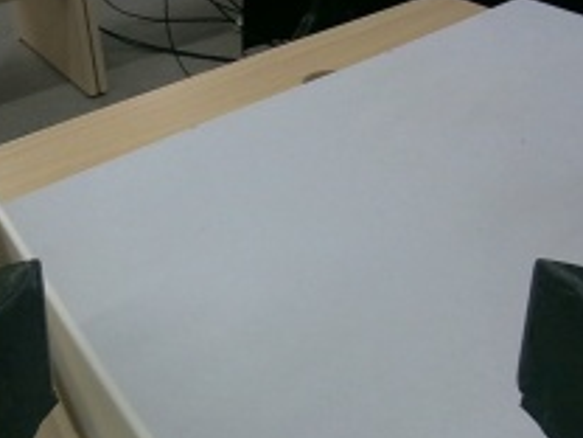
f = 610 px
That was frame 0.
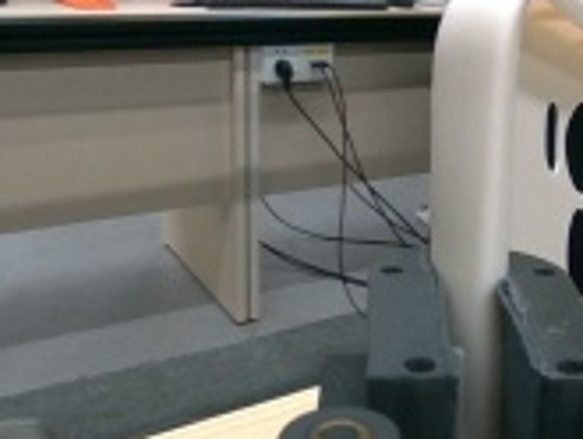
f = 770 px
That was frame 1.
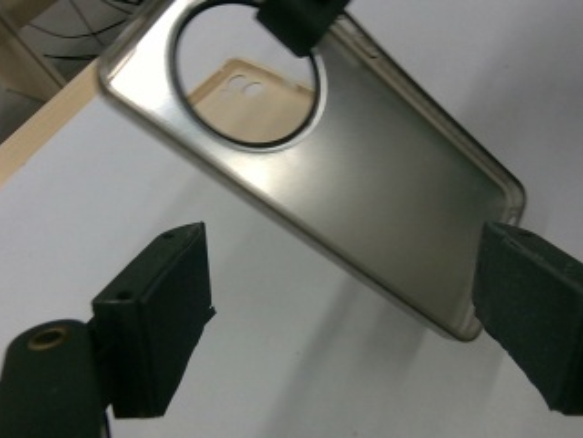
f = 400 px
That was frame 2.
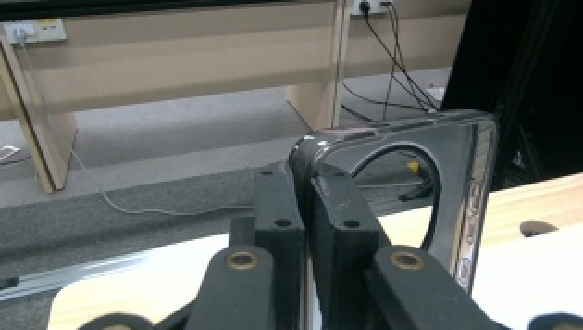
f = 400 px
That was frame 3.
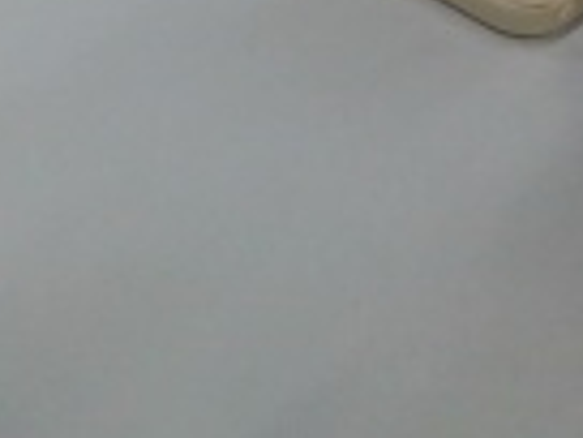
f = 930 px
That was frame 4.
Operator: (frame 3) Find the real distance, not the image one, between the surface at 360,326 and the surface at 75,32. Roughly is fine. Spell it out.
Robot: One hundred fifty-two centimetres
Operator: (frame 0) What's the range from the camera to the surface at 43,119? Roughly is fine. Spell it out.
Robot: One hundred sixty-seven centimetres
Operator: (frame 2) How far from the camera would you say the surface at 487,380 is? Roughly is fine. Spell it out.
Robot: Eighteen centimetres
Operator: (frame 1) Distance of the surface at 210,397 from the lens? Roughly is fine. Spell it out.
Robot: One hundred sixty-four centimetres
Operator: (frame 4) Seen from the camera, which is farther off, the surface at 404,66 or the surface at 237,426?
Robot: The surface at 404,66
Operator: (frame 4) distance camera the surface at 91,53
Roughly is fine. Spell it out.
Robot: Thirty centimetres
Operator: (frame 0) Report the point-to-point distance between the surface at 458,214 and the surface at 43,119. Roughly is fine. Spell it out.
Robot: One hundred fifty-five centimetres
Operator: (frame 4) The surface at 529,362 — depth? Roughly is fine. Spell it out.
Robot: Twenty-three centimetres
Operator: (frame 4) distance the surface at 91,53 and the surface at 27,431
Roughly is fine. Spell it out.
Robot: Thirteen centimetres
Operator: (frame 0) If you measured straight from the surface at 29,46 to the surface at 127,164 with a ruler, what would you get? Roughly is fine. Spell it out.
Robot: One hundred eighty-five centimetres
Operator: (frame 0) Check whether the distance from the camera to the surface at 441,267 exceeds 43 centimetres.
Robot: Nope
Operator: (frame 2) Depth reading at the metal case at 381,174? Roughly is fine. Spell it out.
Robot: Sixteen centimetres
